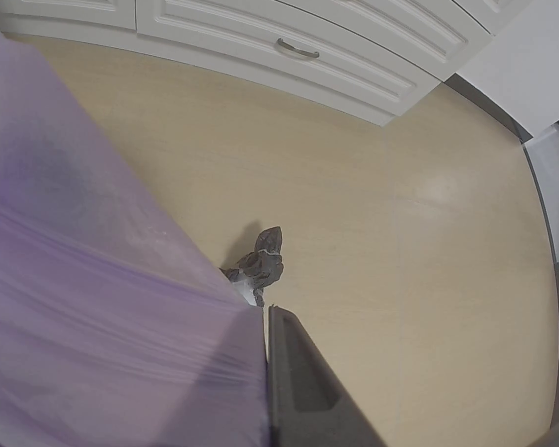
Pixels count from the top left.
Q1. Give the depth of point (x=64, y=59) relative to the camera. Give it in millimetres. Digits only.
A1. 448

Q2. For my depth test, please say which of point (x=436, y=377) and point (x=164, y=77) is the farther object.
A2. point (x=436, y=377)

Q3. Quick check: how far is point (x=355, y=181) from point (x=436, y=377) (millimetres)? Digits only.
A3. 621

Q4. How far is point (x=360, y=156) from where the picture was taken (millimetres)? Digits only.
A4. 728

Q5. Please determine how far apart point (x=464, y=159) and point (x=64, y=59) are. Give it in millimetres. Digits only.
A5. 1515

